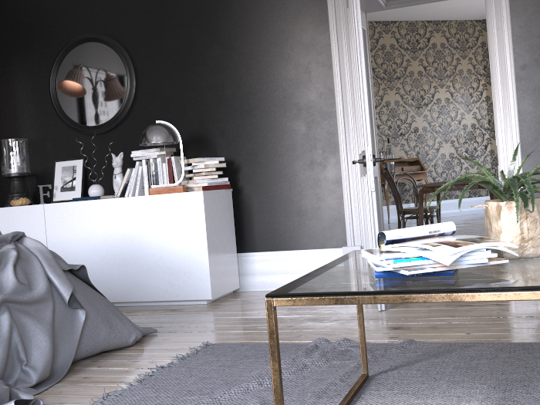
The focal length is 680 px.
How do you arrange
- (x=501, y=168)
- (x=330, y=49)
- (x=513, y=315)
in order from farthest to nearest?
(x=330, y=49) > (x=501, y=168) > (x=513, y=315)

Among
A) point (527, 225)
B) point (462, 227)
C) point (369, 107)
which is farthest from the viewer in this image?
point (462, 227)

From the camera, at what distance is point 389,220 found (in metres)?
13.1

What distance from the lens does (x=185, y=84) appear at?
6004mm

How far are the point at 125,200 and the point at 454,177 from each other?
9.39 meters

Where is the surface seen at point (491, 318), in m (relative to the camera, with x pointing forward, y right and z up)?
(3.97, 1.29, -0.68)

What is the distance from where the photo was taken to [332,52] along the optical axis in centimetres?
551

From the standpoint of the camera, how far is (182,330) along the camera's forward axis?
14.5 feet

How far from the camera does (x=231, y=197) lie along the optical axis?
576 centimetres

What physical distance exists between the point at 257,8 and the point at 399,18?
7961 mm

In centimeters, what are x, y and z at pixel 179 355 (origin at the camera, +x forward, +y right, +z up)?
(375, -49, -83)

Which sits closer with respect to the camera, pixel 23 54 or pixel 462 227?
pixel 23 54

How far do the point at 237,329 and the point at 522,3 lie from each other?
125 inches

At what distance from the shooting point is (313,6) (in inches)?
219

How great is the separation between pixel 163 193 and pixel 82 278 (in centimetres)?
146

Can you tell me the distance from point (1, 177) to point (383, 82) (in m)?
8.27

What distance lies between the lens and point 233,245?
5.74m

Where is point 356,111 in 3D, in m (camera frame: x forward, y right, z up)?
(5.37, 0.68, 0.72)

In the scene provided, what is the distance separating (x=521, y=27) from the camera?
5.02 m

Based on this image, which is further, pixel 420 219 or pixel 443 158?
pixel 443 158

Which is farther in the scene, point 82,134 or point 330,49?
point 82,134

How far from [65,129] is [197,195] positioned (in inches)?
74.8

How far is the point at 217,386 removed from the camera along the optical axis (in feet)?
10.0
